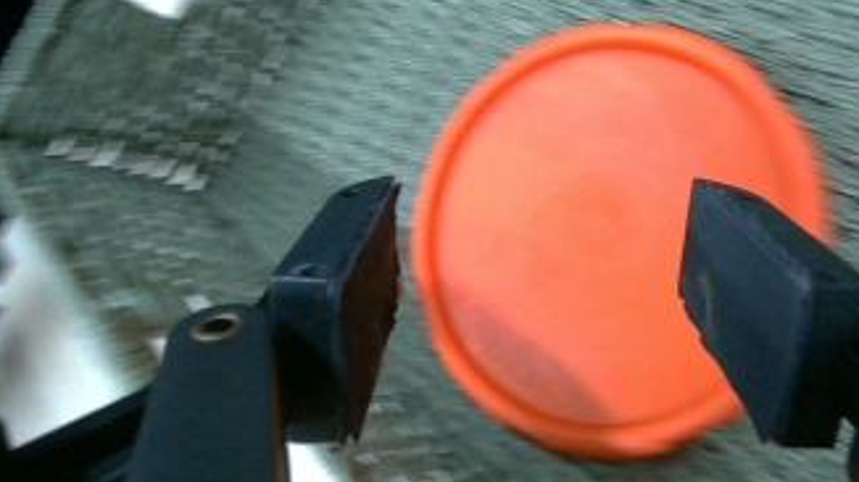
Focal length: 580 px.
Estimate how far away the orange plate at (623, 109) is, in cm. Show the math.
True size ~ 14.8 cm
Opposite edges: (514, 426), (705, 39)
Size in pixels = sqrt((705 - 514)**2 + (426 - 39)**2) = 432 px
Depth = focal length * true size / size in pixels = 580 * 14.8 / 432 = 19.9 cm
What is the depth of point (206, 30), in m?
0.30
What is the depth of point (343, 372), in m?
0.07
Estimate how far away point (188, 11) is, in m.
0.29
